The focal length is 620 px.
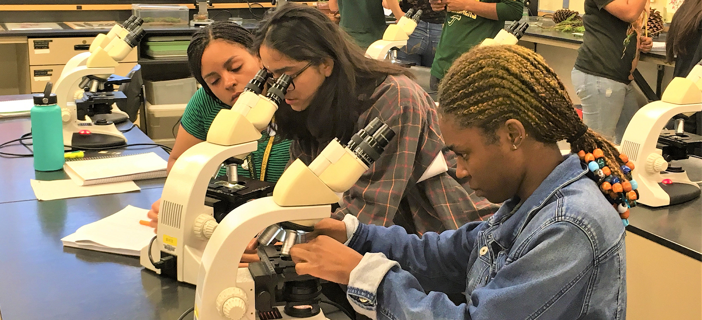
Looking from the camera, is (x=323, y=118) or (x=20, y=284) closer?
(x=20, y=284)

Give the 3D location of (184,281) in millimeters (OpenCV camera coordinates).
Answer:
(-356, 260, 1317)

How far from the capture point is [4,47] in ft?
14.4

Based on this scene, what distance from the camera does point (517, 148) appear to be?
95 centimetres

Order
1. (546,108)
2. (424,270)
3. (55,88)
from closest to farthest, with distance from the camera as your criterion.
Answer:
(546,108)
(424,270)
(55,88)

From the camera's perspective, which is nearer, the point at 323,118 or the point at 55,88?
the point at 323,118

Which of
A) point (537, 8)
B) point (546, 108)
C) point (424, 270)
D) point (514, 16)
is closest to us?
point (546, 108)

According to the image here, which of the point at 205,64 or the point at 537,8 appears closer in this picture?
the point at 205,64

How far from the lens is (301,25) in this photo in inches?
59.9

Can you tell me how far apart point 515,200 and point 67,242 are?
1.08 metres

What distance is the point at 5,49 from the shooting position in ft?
14.4

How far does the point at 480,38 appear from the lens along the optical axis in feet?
10.1

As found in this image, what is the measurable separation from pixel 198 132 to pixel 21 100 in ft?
4.61

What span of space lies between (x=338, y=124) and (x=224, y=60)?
548 millimetres

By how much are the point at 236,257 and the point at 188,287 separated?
13.6 inches

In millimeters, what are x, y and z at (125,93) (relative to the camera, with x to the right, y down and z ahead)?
(-1185, -350, 3238)

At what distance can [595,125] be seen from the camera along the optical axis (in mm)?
2857

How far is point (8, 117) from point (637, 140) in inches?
99.4

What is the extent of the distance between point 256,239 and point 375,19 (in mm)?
2795

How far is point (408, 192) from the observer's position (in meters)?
1.57

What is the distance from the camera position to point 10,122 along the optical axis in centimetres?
266

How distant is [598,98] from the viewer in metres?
2.80

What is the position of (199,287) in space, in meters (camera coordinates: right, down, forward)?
(-0.26, 0.22, 1.06)
